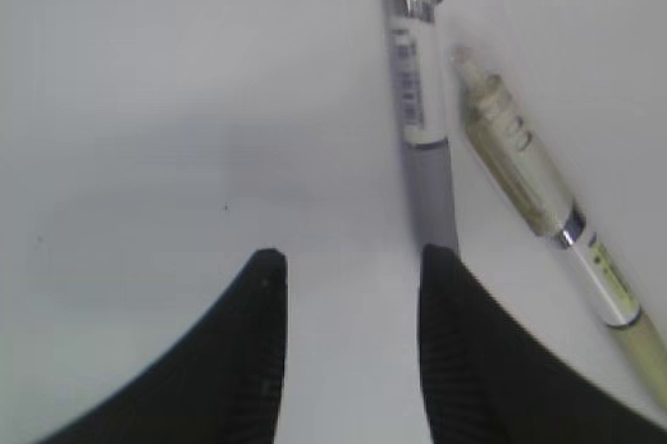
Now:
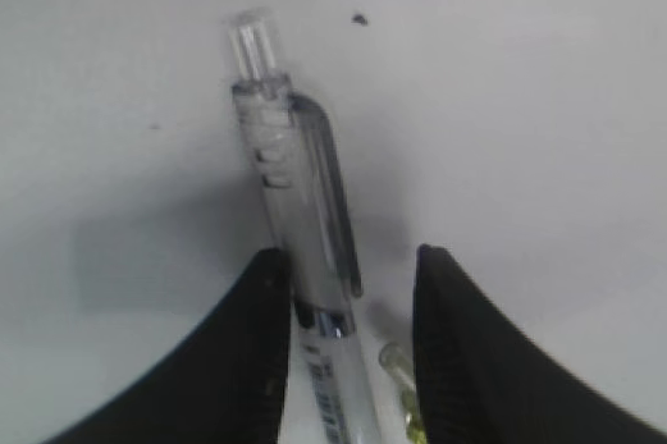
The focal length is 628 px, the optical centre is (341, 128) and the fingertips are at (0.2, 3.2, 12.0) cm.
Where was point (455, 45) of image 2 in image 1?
out of view
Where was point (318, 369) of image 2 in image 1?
[405, 48]
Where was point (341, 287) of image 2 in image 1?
out of view
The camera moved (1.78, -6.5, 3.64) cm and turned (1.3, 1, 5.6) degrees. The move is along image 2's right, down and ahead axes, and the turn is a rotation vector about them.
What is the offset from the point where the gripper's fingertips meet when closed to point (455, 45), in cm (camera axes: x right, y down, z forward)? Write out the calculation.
Match in image 1: out of view, so can't triangulate
Depth by eye: about 12.0 cm
Right of the camera = (x - centre x) * depth / focal length = (455 - 341) * 12.0 / 628 = 2.2 cm
Down from the camera = (y - centre y) * depth / focal length = (45 - 128) * 12.0 / 628 = -1.6 cm
From the fingertips = (right, down, depth) - fingertips = (2.2, -1.6, 12.0) - (0.2, 3.2, 12.0) = (2.0, -4.8, 0.0) cm
Between the fingers? no
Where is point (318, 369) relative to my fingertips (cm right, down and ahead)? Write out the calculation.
Match in image 1: (405, 48)
Lens distortion: small
Without the rotation = (405, 48) rotated by (-1.3, -1, -5.6) degrees = (386, 57)
Shift in y = 57 - 369 = -312 px
Pixels from centre = 57 - 128 = -71 px
Depth = (focal length * move down - pixels from centre * move ahead) / shift = (628 * (-6.5) - (-71) * 3.64) / (-312) = (-4082 - (-258.44)) / (-312) = -3823.56 / (-312) = 12.3 cm
Right of the camera = (x - centre x) * depth / focal length = (318 - 341) * 12.3 / 628 = -0.5 cm
Down from the camera = (y - centre y) * depth / focal length = (369 - 128) * 12.3 / 628 = 4.7 cm
From the fingertips = (right, down, depth) - fingertips = (-0.5, 4.7, 12.3) - (0.2, 3.2, 12.0) = (-0.7, 1.5, 0.3) cm
Between the fingers? maybe
